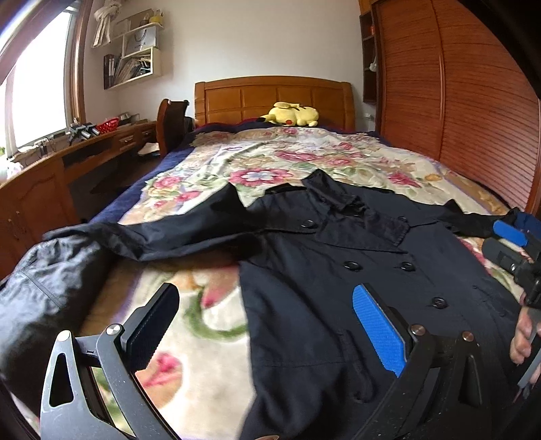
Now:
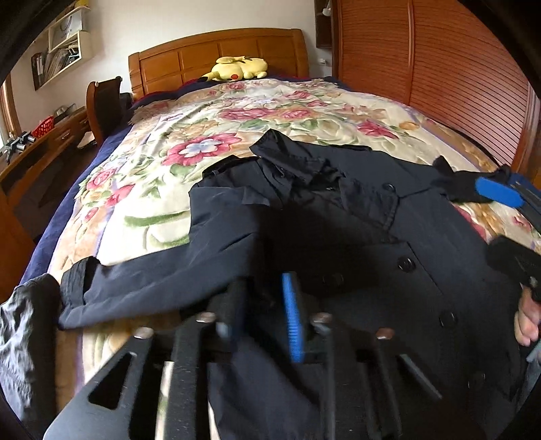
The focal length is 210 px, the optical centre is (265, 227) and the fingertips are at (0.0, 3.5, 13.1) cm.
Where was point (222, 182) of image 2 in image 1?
[279, 199]
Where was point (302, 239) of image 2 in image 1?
[332, 241]
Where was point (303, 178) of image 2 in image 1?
[338, 206]
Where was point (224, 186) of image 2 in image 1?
[279, 202]
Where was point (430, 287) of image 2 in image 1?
[425, 282]
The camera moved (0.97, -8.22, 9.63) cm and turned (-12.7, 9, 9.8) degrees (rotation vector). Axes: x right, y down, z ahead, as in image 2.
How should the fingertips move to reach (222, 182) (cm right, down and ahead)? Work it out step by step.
Match in image 1: (279, 199)
Lens distortion: small
With the camera's turn undone = (279, 199) rotated by (12.7, -9, -9.8) degrees = (236, 150)
Disparity in y = 150 - 182 = -32 px
Pixels from centre = 150 - 227 = -77 px
Depth = (focal length · move down - pixels from centre · move ahead) / disparity = (210 · (-8.22) - (-77) · 9.63) / (-32) = (-1726.2 - (-741.51)) / (-32) = -984.69 / (-32) = 30.8 cm
Right of the camera ≈ -6.4 cm
Down from the camera ≈ -6.8 cm
Offset = (right, down, depth) - fingertips = (-6.4, -6.8, 30.8) - (0.0, 3.5, 13.1) = (-6.4, -10.3, 17.7) cm
Between the fingers? no
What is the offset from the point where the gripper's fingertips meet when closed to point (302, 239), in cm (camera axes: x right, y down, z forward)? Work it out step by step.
Match in image 1: (332, 241)
Lens distortion: small
With the camera's turn undone = (332, 241) rotated by (12.7, -9, -9.8) degrees = (295, 186)
Disparity in y = 186 - 239 = -53 px
Pixels from centre = 186 - 227 = -41 px
Depth = (focal length · move down - pixels from centre · move ahead) / disparity = (210 · (-8.22) - (-41) · 9.63) / (-53) = (-1726.2 - (-394.83)) / (-53) = -1331.37 / (-53) = 25.1 cm
Right of the camera = (x - centre x) · depth / focal length = (302 - 265) · 25.1 / 210 = 4.4 cm
Down from the camera = (y - centre y) · depth / focal length = (239 - 227) · 25.1 / 210 = 1.4 cm
Offset = (right, down, depth) - fingertips = (4.4, 1.4, 25.1) - (0.0, 3.5, 13.1) = (4.4, -2.1, 12.0) cm
Between the fingers? no
